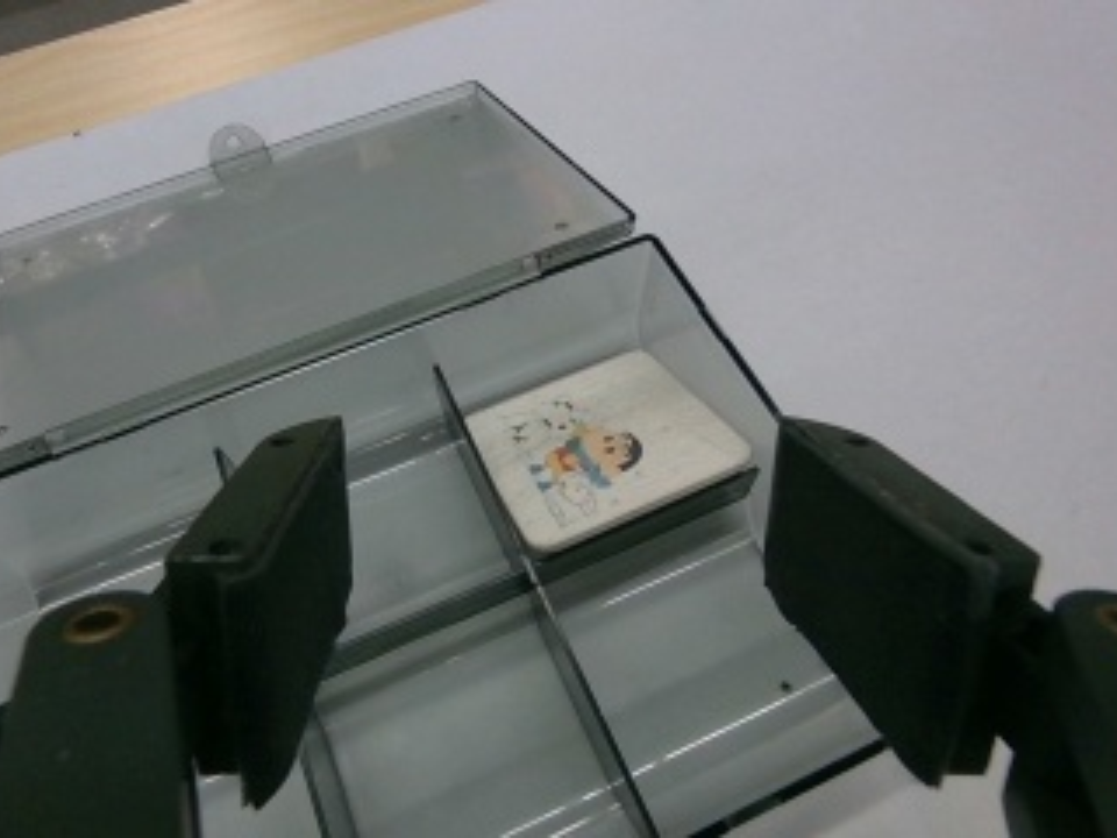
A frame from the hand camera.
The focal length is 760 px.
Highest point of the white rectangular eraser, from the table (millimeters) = 30
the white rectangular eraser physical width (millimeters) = 58
